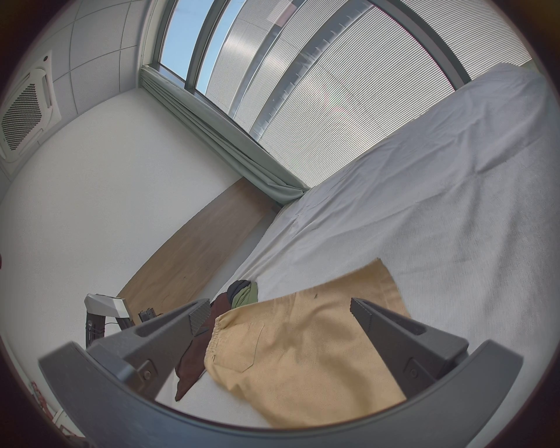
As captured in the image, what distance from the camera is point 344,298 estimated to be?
21.2 centimetres

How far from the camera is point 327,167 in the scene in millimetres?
1057

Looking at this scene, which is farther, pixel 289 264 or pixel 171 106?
pixel 171 106

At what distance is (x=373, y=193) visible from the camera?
1.272 feet

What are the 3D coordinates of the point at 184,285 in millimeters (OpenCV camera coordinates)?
(-595, 388, 820)

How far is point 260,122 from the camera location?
1.062m

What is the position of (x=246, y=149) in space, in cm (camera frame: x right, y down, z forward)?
(-26.2, -60.1, 112.1)

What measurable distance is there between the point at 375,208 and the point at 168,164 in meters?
1.433

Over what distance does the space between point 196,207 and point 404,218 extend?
120.5 cm

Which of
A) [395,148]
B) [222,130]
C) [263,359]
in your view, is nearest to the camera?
[263,359]

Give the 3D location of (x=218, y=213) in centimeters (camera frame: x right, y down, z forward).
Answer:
(-46.6, -8.5, 111.7)

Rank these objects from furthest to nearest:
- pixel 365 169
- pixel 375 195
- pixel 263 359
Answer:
1. pixel 365 169
2. pixel 375 195
3. pixel 263 359

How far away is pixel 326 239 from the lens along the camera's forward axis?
41.8 centimetres

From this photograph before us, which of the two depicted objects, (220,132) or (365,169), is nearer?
(365,169)

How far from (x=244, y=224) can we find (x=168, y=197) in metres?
0.631

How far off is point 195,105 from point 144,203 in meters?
0.931

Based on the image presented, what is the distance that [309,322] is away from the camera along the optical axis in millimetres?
225

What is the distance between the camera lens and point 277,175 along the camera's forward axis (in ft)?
3.910

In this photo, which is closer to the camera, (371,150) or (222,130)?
(371,150)

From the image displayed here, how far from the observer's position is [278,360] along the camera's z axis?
0.644 feet

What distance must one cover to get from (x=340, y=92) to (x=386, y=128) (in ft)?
1.150

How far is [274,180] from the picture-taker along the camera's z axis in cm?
120.4

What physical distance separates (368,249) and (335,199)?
364 millimetres
